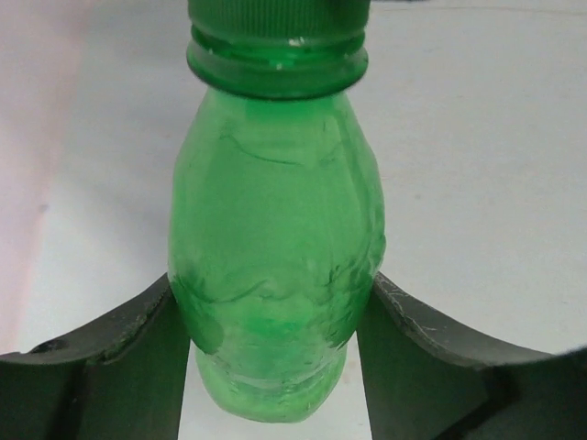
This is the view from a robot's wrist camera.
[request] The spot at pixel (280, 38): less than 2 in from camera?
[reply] No.
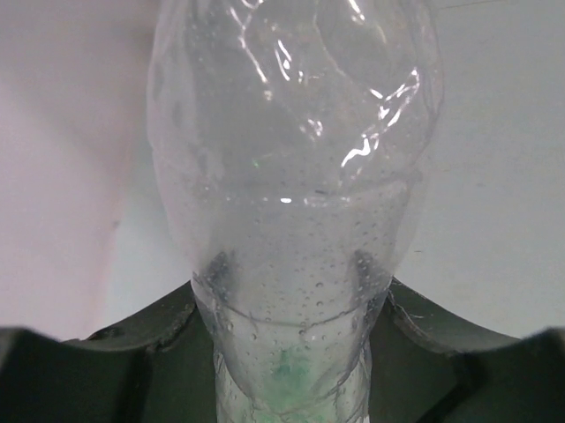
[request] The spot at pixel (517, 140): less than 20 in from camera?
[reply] Yes.
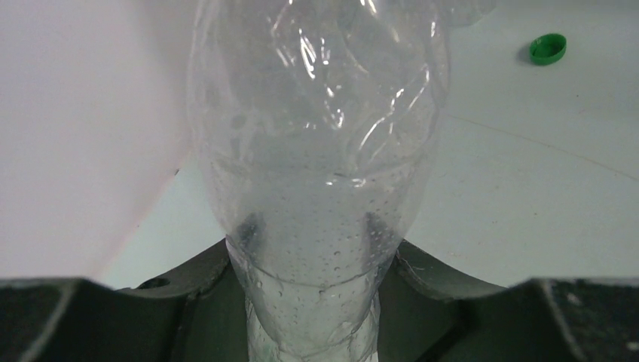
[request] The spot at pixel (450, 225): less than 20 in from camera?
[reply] Yes.
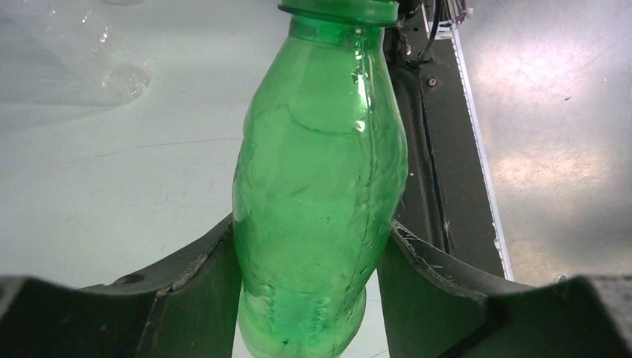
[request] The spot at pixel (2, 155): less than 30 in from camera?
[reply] Yes.
